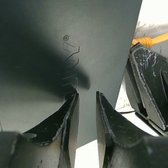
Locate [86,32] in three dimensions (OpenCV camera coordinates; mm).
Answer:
(1, -30, 114)

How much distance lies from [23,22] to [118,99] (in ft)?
0.589

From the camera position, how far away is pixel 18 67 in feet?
0.348

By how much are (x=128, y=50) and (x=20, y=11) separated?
0.281ft

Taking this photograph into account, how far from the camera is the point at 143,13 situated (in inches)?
6.65

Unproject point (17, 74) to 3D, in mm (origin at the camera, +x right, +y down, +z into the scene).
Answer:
(-36, -5, 110)

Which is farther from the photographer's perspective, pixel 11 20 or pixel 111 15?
pixel 111 15

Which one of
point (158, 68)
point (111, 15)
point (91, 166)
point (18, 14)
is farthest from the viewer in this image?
point (91, 166)

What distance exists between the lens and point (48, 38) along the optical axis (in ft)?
0.341

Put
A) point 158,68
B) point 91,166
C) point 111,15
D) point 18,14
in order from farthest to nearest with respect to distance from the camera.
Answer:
point 91,166
point 158,68
point 111,15
point 18,14

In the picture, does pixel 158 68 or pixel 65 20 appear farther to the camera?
pixel 158 68

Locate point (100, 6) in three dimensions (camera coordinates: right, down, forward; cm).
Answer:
(0.9, -4.3, 10.8)

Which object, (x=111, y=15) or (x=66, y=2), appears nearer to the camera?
(x=66, y=2)

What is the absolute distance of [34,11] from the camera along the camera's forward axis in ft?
0.297

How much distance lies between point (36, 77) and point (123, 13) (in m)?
0.066

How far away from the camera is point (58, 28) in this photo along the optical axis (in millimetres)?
103

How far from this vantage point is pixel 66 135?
7.5cm

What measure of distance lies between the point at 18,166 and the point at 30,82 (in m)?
0.087

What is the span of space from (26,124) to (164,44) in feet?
0.553

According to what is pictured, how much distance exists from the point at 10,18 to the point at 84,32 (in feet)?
0.139

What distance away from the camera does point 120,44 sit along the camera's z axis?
5.41 inches

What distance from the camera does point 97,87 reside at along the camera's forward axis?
0.514 feet

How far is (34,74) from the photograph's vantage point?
0.115m
